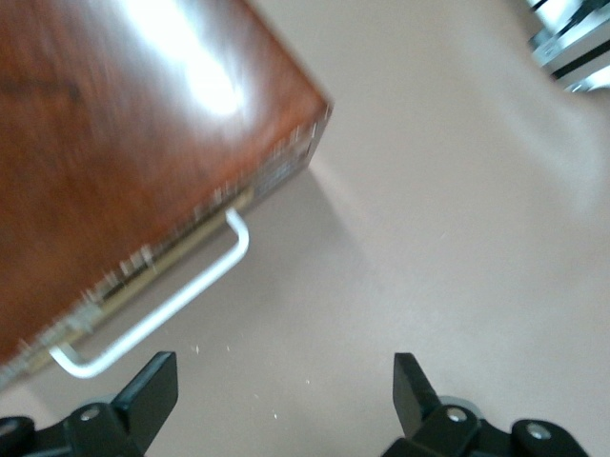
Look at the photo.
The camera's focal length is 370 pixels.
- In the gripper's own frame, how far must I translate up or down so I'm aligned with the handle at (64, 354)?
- down by 0.032 m
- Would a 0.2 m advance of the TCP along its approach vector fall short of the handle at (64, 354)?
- no
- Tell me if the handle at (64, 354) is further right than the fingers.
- no
